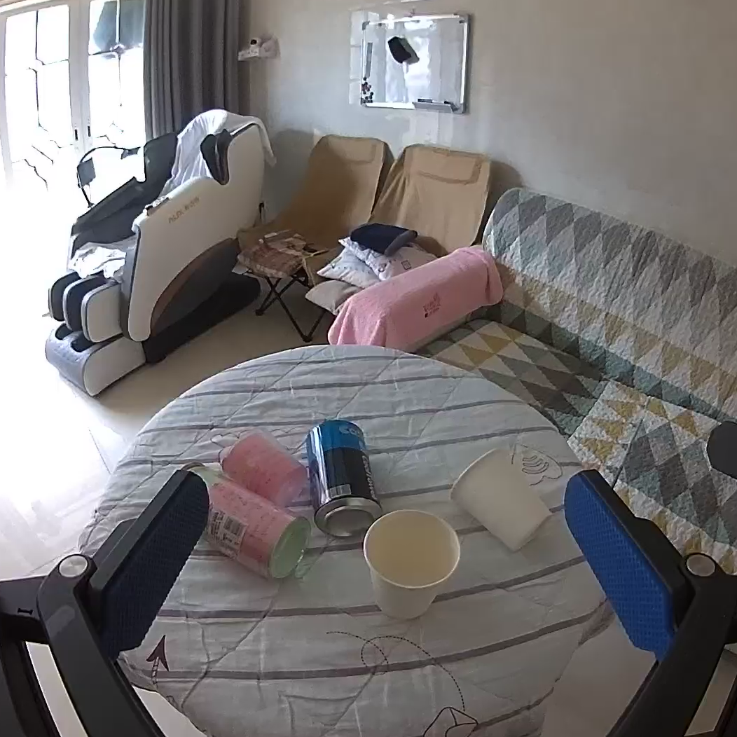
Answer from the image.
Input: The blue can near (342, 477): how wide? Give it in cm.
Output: approximately 5.9 cm
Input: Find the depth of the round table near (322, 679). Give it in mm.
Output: approximately 271 mm
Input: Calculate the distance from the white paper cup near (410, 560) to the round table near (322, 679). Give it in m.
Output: approximately 0.128 m
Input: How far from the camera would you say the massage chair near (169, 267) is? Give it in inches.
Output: approximately 65.5 in
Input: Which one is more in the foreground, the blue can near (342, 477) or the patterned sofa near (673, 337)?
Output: the blue can
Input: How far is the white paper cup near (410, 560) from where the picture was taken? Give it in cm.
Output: approximately 31.7 cm
